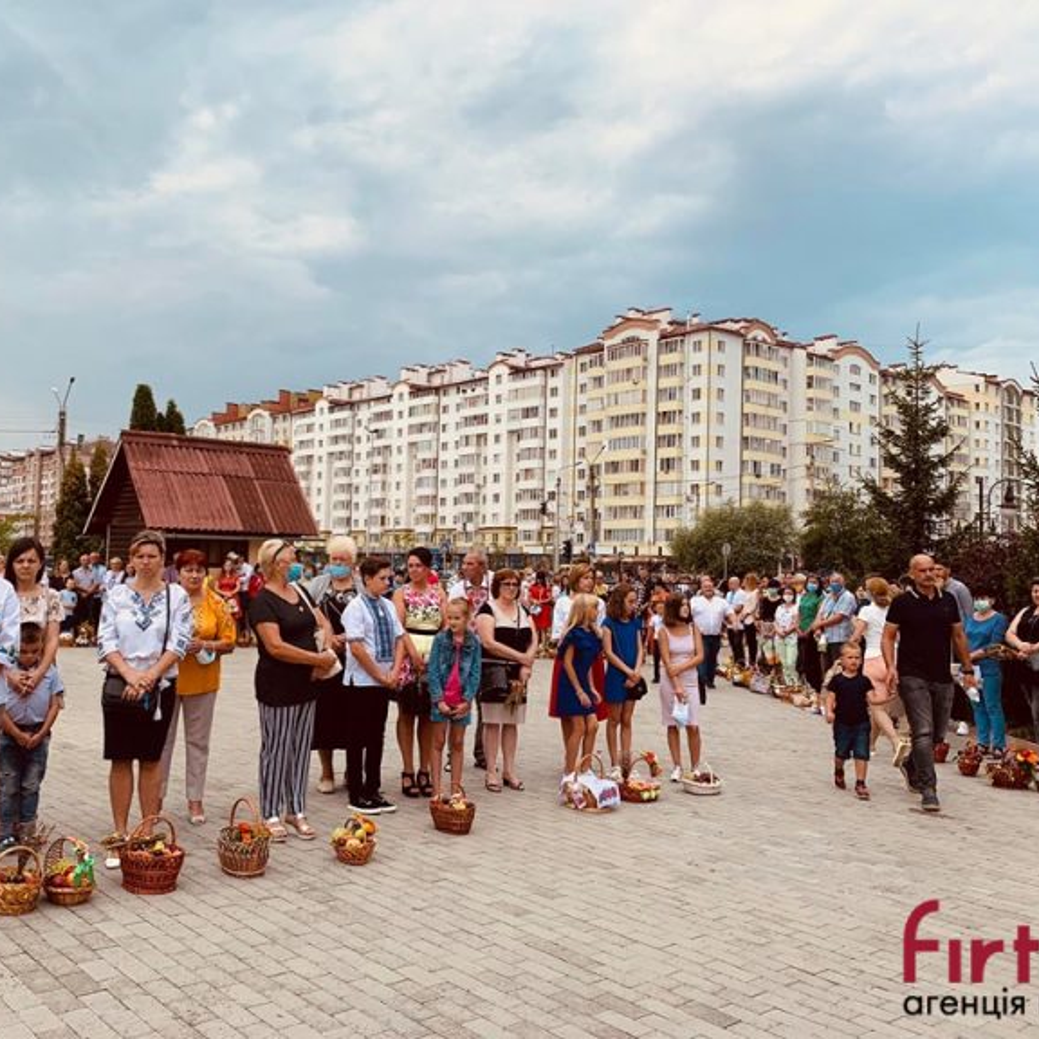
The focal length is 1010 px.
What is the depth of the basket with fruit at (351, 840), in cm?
659.8
